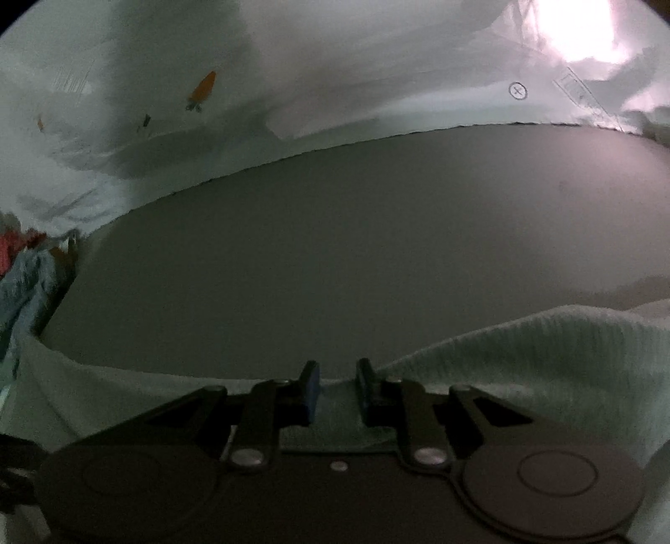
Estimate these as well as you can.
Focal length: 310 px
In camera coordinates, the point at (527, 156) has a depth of 28 cm.
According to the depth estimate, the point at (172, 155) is 44 cm from the camera.
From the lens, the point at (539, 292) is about 17 cm away.
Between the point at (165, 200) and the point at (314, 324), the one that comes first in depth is the point at (314, 324).
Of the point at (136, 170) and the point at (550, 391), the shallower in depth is the point at (550, 391).
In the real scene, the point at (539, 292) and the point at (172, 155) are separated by 54 cm, point to point.
